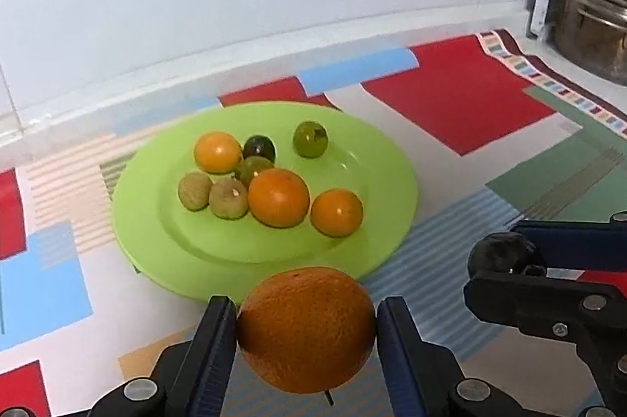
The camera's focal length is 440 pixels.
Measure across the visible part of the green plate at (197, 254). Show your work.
Real size ≈ 21.5 cm
Opposite edges: (114, 229), (411, 167)
Size in the image = sqrt((411 - 114)^2 + (229 - 167)^2) = 303 px
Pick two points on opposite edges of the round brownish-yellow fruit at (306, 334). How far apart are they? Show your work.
Real size ≈ 3.6 cm
Opposite edges: (306, 267), (306, 393)
Size in the image = 393 - 267 = 126 px
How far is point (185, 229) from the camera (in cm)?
29.1
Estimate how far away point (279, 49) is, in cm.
43.0
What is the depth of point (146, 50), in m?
0.365
